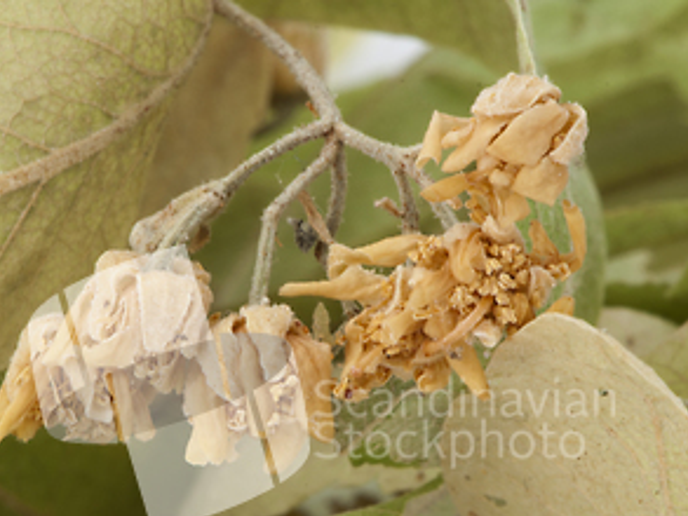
the brown dried floret at (440, 301) distance from viewpoint: 6.4 cm
the dried lime blossom at (165, 357) distance from viewpoint: 6.3 cm
the spot at pixel (189, 500) distance from viewpoint: 7.5 cm
